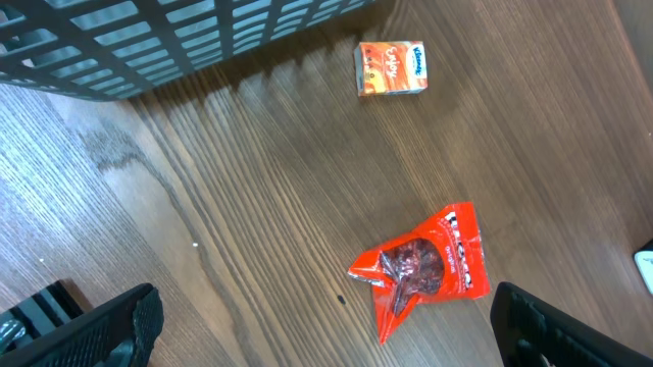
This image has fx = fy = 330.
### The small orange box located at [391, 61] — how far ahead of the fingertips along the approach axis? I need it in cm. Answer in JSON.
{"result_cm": 29.7}

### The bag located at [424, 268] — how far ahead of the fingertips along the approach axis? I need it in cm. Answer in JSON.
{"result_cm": 19.7}

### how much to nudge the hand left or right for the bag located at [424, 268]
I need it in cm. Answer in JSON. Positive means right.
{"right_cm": 10.1}

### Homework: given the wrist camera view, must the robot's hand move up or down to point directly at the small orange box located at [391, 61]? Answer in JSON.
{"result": "up"}

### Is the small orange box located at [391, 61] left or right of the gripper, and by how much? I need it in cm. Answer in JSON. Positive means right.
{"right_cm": 6.7}

